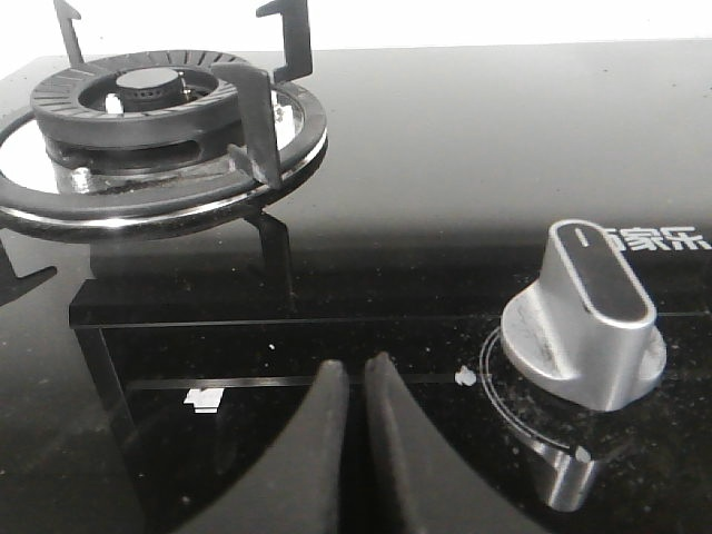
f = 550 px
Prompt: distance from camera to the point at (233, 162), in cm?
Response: Roughly 29.9 centimeters from the viewpoint.

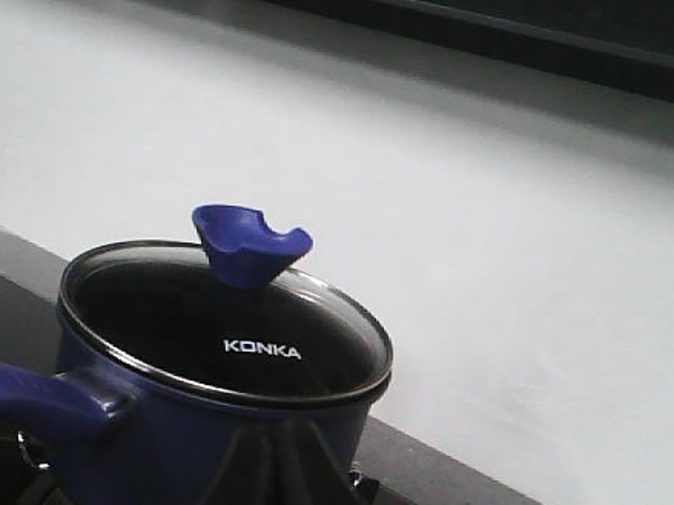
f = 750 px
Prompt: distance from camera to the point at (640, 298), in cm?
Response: Roughly 53.3 centimeters from the viewpoint.

